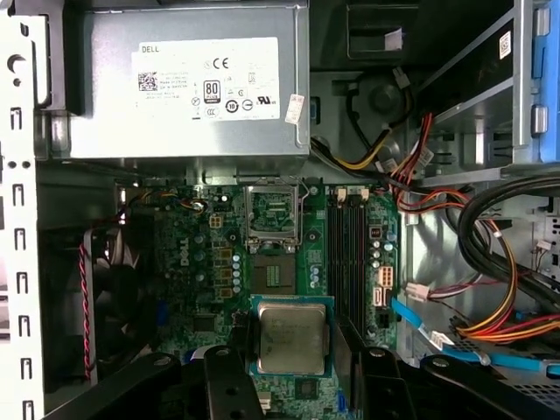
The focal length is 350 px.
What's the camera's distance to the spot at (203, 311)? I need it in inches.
Roughly 13 inches from the viewpoint.
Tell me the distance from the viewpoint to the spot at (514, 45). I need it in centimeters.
Close to 18 centimeters.
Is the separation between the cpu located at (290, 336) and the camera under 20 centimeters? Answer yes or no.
yes
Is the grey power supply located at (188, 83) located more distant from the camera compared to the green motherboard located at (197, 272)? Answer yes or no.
no
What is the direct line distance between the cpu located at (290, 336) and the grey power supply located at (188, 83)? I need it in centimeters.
14 centimeters
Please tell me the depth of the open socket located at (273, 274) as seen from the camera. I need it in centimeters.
It's roughly 33 centimeters from the lens.
